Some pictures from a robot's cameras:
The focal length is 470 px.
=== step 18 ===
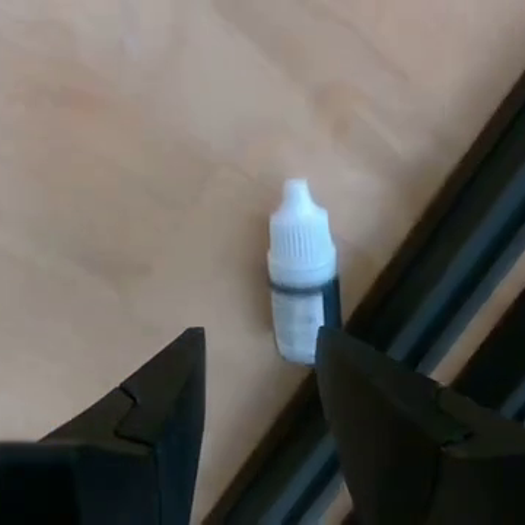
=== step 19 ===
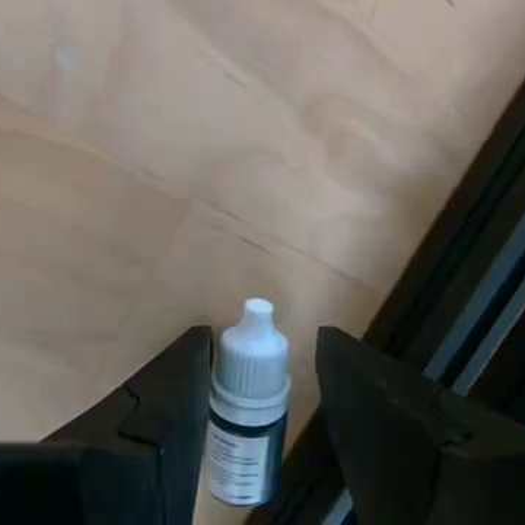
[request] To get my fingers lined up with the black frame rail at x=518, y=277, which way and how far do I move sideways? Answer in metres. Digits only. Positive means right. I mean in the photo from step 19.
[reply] 0.066
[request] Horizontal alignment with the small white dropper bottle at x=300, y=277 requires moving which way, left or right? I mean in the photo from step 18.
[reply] right
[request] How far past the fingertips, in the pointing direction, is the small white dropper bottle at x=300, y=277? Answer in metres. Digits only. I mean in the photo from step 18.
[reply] 0.020
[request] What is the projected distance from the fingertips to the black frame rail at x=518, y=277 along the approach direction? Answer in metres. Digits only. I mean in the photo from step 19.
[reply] 0.014
